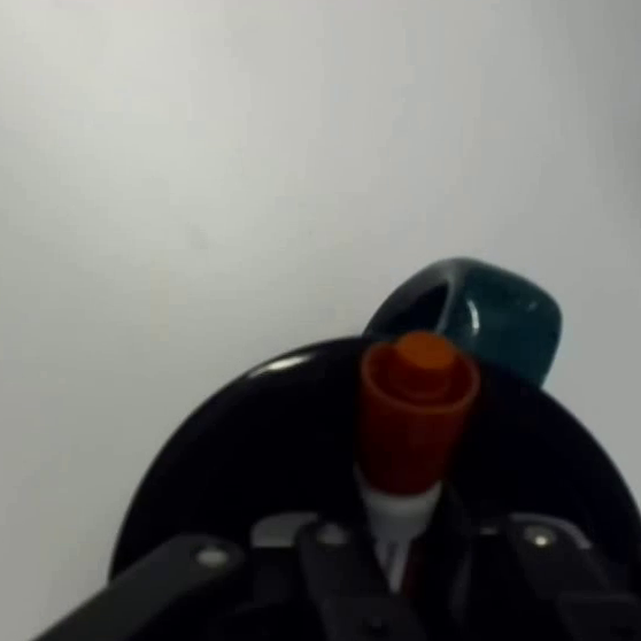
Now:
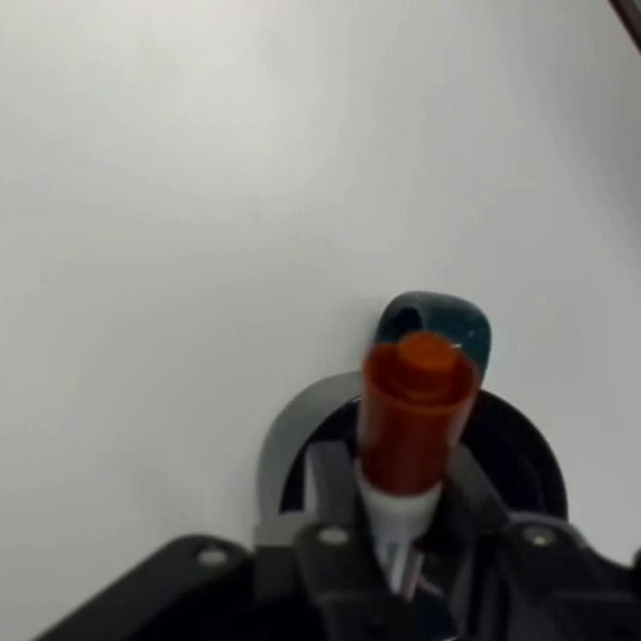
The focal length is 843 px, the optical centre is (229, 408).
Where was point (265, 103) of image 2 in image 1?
[234, 87]
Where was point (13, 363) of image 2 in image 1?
out of view
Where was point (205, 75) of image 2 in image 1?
[150, 34]
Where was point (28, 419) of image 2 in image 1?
out of view
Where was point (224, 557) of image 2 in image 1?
on the gripper
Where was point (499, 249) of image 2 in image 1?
hidden
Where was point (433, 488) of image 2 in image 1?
on the gripper
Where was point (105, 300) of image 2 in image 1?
out of view
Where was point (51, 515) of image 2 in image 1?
out of view
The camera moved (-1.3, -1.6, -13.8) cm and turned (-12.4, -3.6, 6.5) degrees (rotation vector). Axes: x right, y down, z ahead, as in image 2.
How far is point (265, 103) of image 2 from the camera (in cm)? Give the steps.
Match in image 1: (234, 87)
Lens distortion: small
Corrected for the turn = (234, 87) rotated by (12.4, 3.6, -6.5) degrees = (239, -146)
Shift in y = -146 − 103 = -249 px
Pixels from centre = -146 − 408 = -554 px
Depth = (focal length × move down − pixels from centre × move ahead) / shift = (843 × (-1.6) − (-554) × (-13.8)) / (-249) = (-1348.8 − 7645.2) / (-249) = -8994 / (-249) = 36.1 cm
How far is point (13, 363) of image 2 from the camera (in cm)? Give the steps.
Match in image 1: out of view, so can't triangulate
Estimated depth ≈ 36.1 cm
